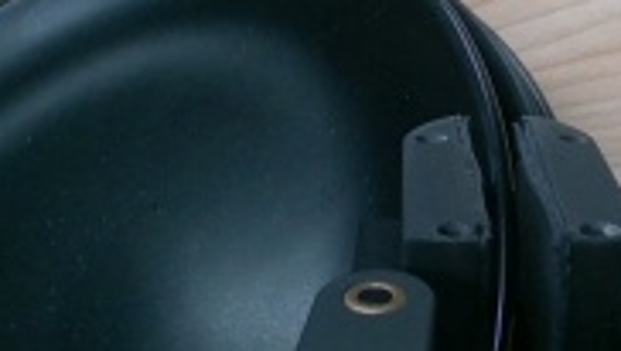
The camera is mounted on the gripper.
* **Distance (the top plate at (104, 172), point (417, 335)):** 15.4 cm
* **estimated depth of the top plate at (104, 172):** 20.5 cm
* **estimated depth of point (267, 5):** 18.9 cm
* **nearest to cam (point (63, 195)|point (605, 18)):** point (605, 18)
